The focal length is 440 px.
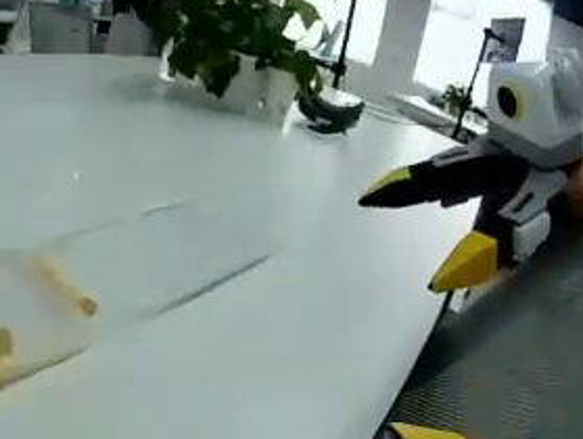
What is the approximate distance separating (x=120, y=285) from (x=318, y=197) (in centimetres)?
33.9

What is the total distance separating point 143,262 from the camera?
0.324 m

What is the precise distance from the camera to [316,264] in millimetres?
414

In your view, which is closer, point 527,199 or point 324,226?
point 527,199

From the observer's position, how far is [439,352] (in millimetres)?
371

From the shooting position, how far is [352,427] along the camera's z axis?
24.6cm

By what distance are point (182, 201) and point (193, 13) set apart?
526mm

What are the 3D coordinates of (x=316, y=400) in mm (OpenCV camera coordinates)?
(20, 109, 257)

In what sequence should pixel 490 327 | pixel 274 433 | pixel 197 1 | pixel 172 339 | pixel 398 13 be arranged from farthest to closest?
pixel 398 13
pixel 197 1
pixel 490 327
pixel 172 339
pixel 274 433

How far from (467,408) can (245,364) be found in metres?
0.183

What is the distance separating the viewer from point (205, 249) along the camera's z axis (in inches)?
14.59

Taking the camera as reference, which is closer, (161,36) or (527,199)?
(527,199)

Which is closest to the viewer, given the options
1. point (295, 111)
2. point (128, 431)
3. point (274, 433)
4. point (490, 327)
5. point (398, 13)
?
point (128, 431)

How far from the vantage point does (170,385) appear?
0.227 m

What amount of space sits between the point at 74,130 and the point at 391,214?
455mm

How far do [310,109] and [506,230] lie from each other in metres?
0.802

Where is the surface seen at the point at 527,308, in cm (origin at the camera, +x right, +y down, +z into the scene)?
(21.6, 7.3, 34.8)

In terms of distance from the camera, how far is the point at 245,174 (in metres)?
0.574

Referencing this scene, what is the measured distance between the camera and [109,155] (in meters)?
0.492

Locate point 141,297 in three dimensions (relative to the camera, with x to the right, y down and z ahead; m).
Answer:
(-0.101, 0.054, 0.286)

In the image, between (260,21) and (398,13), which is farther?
(398,13)

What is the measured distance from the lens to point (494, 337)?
0.348m

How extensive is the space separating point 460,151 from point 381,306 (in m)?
0.148
